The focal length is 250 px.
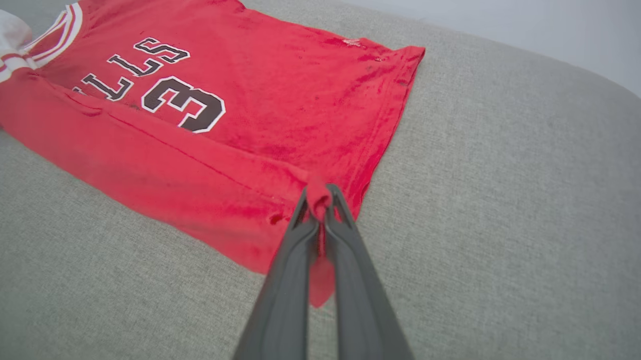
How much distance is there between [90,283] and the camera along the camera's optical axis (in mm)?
164

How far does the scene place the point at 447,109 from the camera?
0.229 m

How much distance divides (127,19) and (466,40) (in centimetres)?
42.1

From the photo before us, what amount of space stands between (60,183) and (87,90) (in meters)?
0.101

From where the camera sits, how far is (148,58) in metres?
0.253

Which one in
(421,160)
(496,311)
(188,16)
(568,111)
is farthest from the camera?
(188,16)

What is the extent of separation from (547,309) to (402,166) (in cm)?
13.6

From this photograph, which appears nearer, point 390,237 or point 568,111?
point 390,237

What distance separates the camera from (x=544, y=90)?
0.254 metres

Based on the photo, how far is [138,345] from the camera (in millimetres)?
150

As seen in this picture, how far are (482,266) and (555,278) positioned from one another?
54 mm

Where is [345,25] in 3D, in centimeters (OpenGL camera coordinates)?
(3.3, 18.5, -29.7)

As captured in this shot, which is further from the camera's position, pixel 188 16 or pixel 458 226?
pixel 188 16

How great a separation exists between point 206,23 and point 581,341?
43.9cm

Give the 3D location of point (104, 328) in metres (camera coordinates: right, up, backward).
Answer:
(-0.142, -0.101, -0.154)

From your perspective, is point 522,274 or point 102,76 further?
point 102,76

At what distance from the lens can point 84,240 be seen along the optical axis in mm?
175

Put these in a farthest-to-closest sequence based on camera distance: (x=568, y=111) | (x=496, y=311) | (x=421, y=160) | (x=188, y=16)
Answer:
(x=188, y=16), (x=568, y=111), (x=421, y=160), (x=496, y=311)

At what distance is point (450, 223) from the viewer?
17.9cm

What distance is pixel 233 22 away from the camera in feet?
0.925

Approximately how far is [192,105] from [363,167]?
16.3 cm

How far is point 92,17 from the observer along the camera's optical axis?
0.291m

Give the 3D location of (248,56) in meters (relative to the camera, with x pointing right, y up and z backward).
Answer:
(-0.073, 0.126, -0.254)
